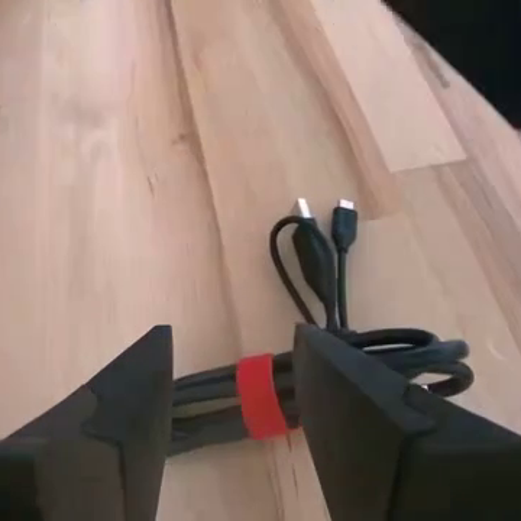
Q1. You're trying to reach the red strap. Move left or right?
A1. right

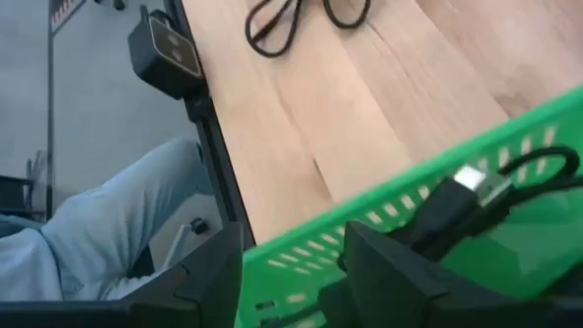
Q2. You're trying to reach the silver plug at (471, 180). Move left or right?
A2. right

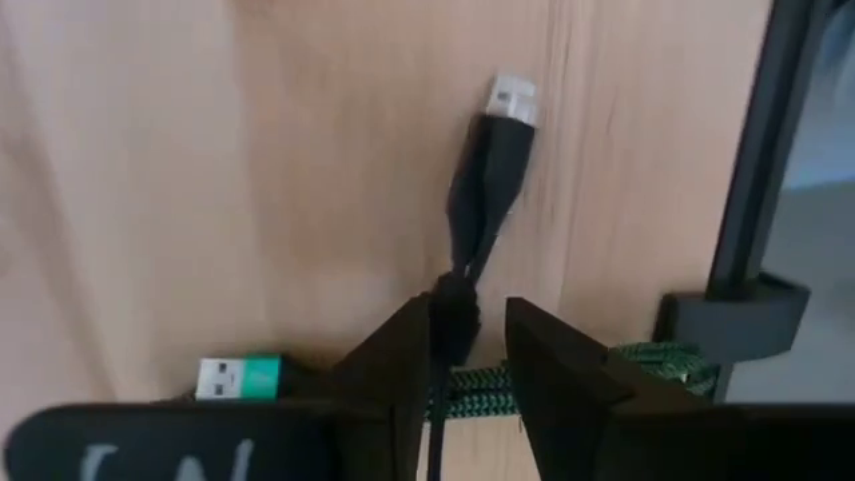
Q3. You're trying to reach the green-cased connector. Move left or right?
A3. left

